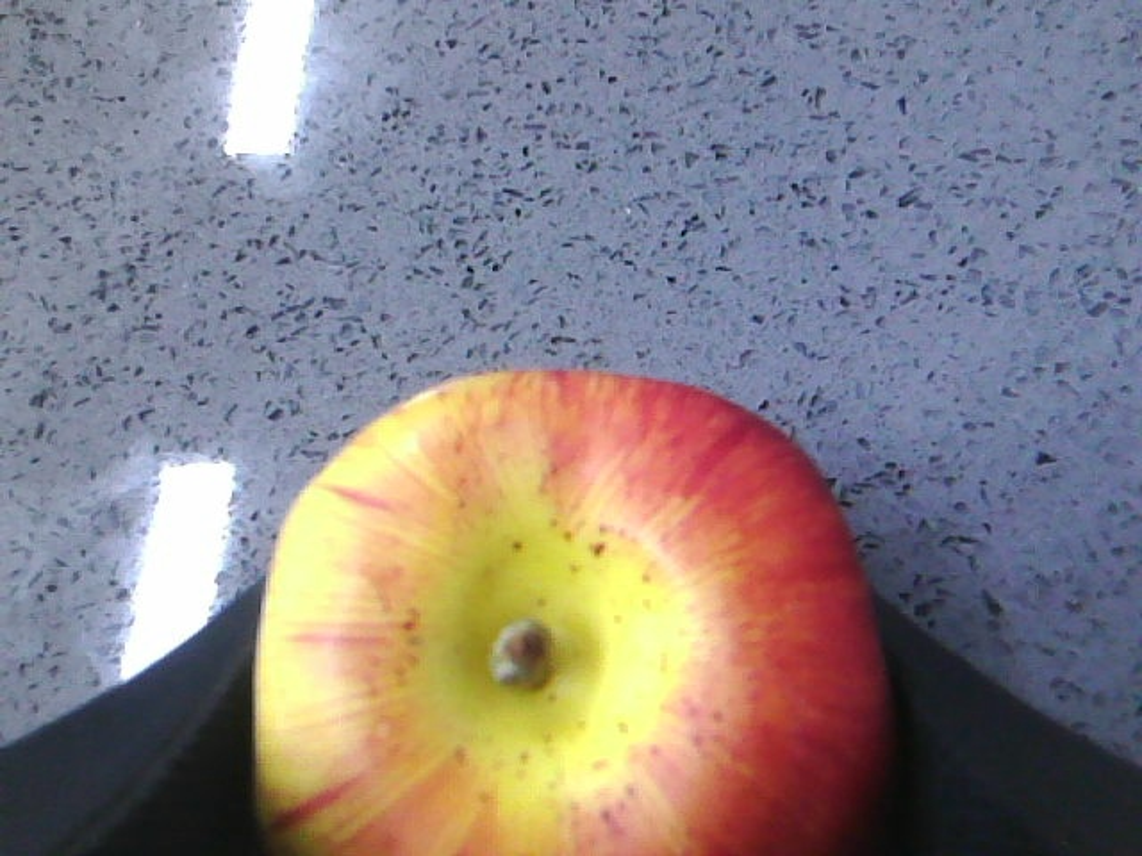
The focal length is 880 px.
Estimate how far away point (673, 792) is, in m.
0.075
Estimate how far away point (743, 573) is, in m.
0.081
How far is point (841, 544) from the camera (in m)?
0.084
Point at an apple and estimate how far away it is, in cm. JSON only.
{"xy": [568, 625], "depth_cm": 8.4}
